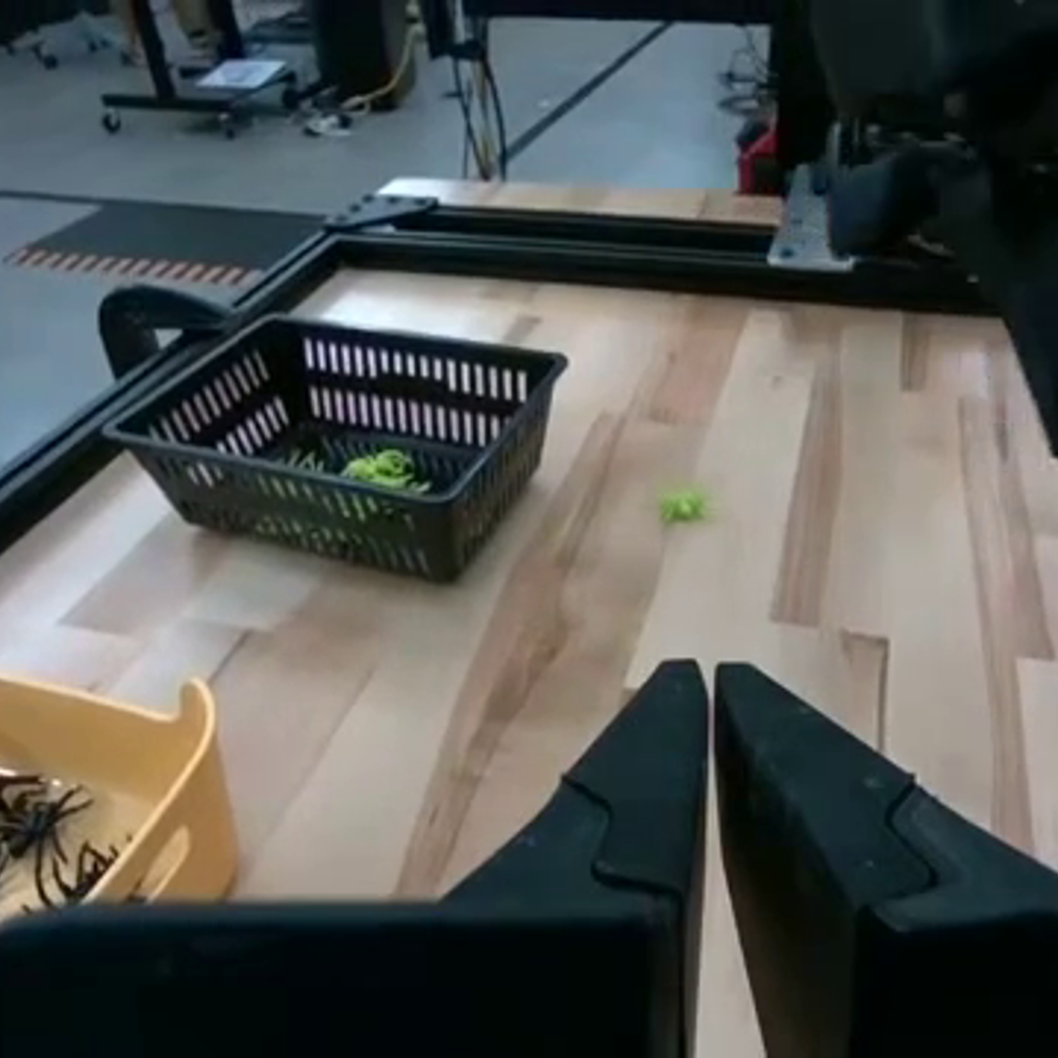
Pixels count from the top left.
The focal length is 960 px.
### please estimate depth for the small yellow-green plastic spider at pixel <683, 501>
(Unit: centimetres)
About 40.8 centimetres.

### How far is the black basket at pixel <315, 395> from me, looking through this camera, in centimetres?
About 45.2 centimetres.

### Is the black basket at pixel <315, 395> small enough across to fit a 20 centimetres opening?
Yes.

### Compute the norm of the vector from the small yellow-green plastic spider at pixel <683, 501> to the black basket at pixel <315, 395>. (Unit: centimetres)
About 18.5 centimetres.

